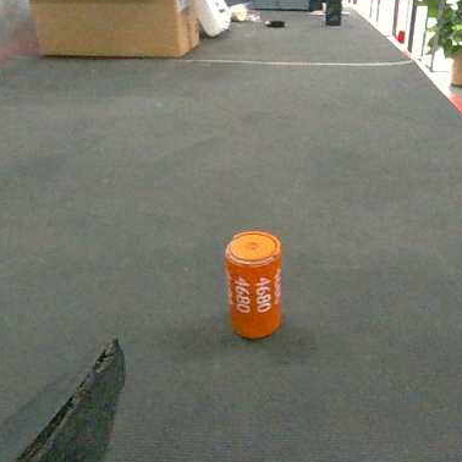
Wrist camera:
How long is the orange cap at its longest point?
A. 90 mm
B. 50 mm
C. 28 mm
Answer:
A. 90 mm
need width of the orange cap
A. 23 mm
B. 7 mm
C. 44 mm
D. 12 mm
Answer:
C. 44 mm
